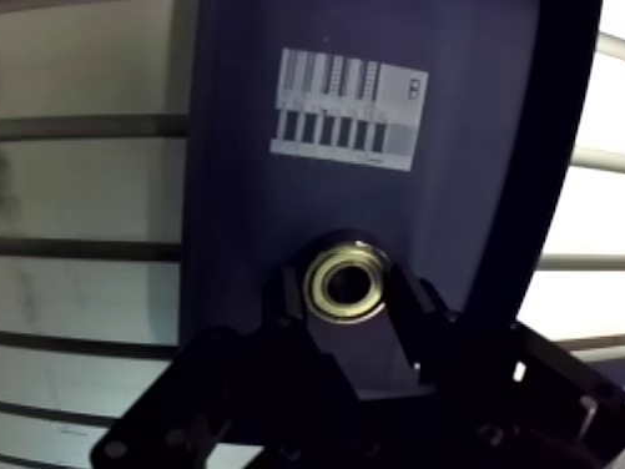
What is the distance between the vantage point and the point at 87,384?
204mm

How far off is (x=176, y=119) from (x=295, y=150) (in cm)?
4.3

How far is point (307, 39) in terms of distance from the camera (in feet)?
0.480

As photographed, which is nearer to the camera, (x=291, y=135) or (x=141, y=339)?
(x=291, y=135)

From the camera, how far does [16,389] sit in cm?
20.2

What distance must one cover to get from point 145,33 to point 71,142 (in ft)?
0.160

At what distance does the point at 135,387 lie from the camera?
206mm

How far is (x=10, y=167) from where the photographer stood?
156 millimetres

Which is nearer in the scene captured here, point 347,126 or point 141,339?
point 347,126

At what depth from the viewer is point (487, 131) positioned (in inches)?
6.50

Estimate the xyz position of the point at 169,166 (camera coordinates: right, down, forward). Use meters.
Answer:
(-0.051, -0.024, 0.164)

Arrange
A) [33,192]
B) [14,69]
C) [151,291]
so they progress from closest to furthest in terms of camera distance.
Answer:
1. [14,69]
2. [33,192]
3. [151,291]

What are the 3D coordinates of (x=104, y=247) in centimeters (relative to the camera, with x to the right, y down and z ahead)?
(-8.3, 0.5, 17.9)

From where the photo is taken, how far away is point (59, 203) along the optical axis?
0.165 m

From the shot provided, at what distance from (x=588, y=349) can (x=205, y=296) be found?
0.667ft

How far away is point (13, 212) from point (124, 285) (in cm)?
5.5

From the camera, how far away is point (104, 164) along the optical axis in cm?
16.1

